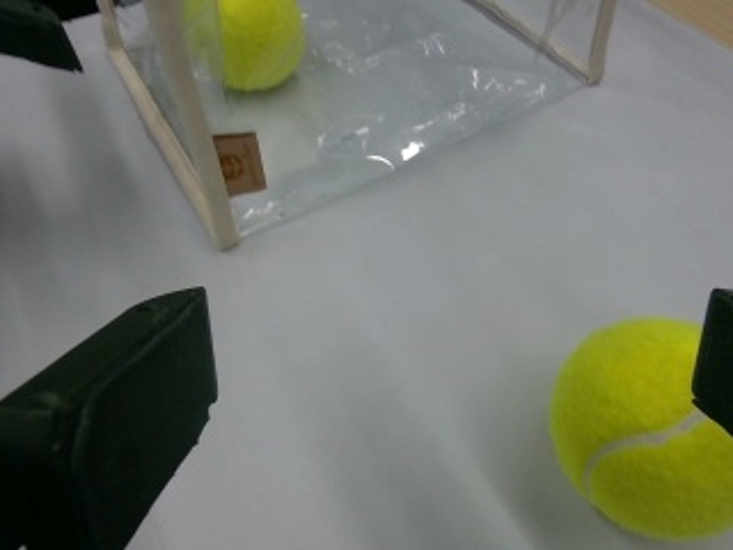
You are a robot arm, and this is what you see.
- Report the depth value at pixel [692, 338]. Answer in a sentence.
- Its depth is about 13.6 centimeters.
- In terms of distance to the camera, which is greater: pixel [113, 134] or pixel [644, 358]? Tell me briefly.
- Farther: pixel [113, 134]
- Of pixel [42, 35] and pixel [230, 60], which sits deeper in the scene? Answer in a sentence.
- Pixel [230, 60] is further away.
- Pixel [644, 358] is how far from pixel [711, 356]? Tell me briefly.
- ~5.5 centimeters
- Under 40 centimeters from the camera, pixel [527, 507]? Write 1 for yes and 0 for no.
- 1
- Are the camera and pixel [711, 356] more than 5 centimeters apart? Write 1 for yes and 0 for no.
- 1
